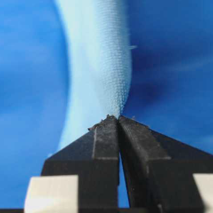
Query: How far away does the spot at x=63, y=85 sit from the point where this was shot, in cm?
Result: Approximately 32.8 centimetres
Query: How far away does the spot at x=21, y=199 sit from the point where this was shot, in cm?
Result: Approximately 31.5 centimetres
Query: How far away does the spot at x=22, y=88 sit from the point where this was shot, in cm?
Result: Approximately 34.4 centimetres
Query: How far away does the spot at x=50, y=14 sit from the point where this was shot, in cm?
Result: Approximately 35.7 centimetres
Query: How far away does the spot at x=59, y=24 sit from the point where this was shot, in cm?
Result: Approximately 34.4 centimetres
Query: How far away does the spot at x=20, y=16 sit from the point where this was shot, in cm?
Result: Approximately 36.7 centimetres
